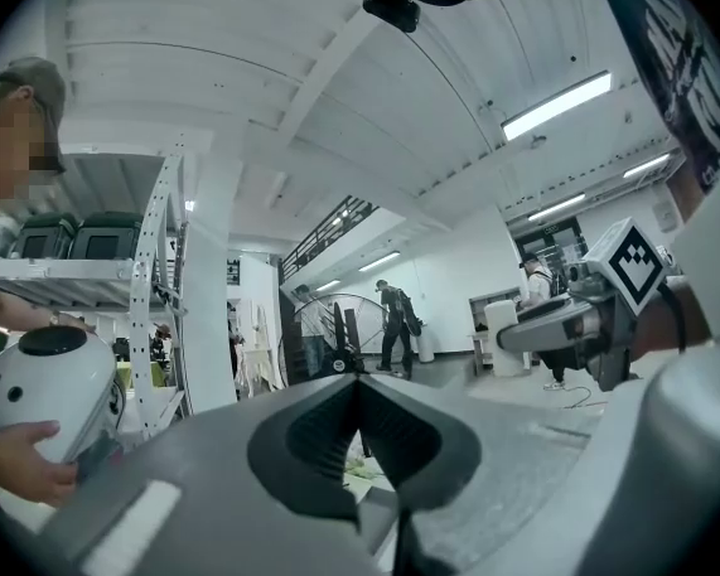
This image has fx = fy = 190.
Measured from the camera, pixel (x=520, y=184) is 7.4 ft away.
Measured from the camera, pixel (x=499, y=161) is 5.3 ft away.
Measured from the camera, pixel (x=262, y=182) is 15.0 ft away.
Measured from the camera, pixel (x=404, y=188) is 7.4 ft away.
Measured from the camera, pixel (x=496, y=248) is 9.0 ft away.
